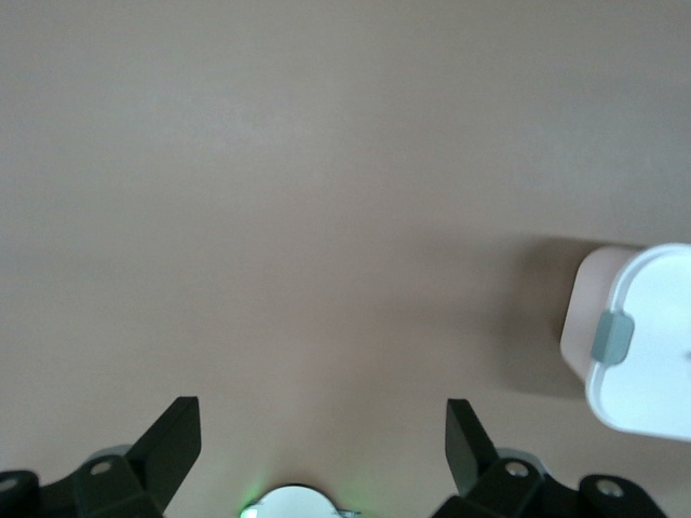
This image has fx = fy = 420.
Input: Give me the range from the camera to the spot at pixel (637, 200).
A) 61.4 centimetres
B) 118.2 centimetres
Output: A
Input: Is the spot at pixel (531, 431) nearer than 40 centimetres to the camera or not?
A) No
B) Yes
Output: A
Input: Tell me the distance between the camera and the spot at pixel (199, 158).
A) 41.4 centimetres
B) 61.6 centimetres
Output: B
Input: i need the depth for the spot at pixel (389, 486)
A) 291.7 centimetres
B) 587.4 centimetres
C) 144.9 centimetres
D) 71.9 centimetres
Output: D
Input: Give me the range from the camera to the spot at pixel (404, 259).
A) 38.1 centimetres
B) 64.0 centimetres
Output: B
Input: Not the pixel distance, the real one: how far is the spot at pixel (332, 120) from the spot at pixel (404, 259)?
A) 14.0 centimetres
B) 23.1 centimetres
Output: B
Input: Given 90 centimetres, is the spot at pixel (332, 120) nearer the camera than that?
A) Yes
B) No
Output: A
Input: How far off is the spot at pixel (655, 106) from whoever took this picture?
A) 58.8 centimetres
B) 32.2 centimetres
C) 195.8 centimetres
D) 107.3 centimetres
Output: A
